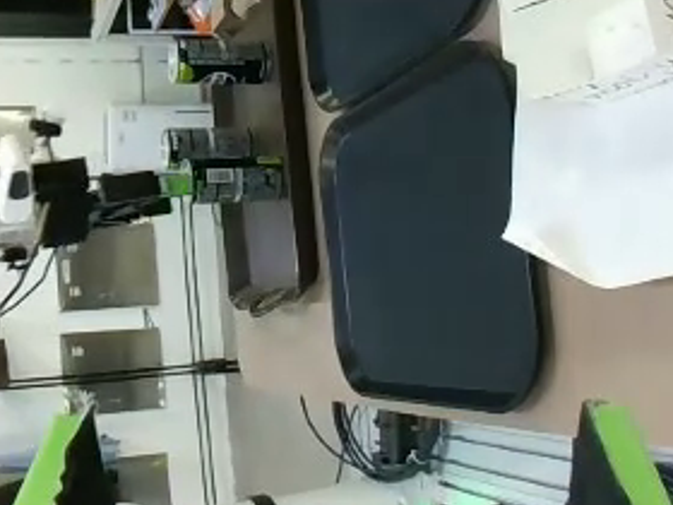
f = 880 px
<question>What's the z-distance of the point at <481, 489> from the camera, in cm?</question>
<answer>86 centimeters</answer>
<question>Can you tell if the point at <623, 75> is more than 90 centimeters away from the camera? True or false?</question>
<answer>false</answer>
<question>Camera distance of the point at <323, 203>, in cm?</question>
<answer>81 centimeters</answer>
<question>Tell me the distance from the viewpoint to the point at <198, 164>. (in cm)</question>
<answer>90 centimeters</answer>
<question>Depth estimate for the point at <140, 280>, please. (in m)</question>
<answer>3.86 meters</answer>
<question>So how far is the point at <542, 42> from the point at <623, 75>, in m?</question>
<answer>0.07 meters</answer>
